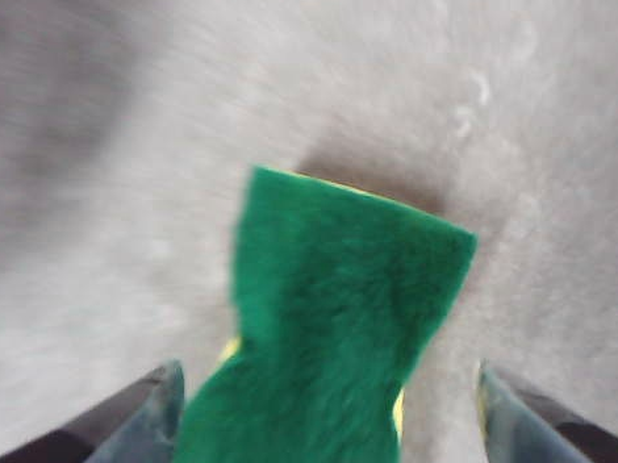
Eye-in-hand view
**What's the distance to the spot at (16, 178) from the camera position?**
It's roughly 22.0cm from the lens.

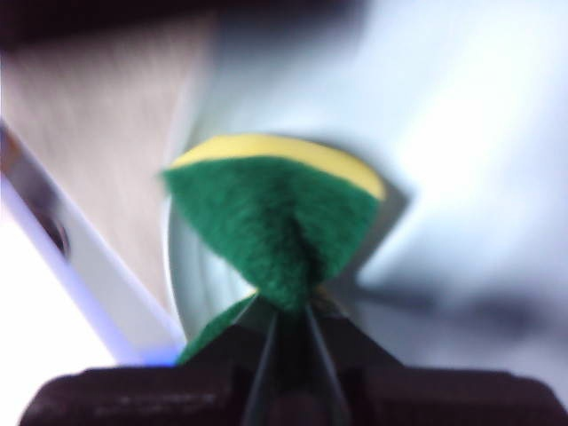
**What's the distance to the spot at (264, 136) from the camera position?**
It's roughly 15.4cm from the lens.

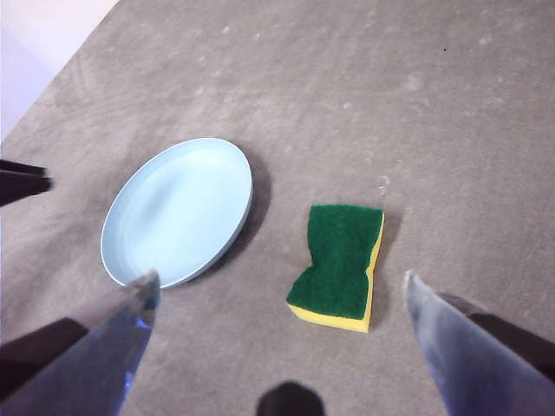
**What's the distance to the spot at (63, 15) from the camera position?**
It's roughly 87.1cm from the lens.

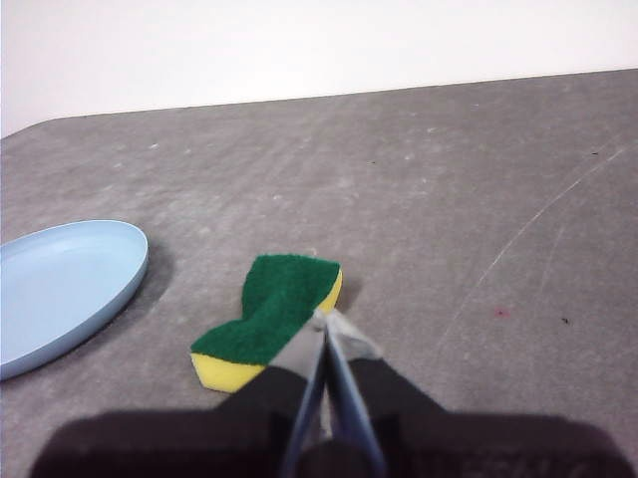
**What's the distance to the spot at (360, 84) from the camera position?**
It's roughly 77.9cm from the lens.

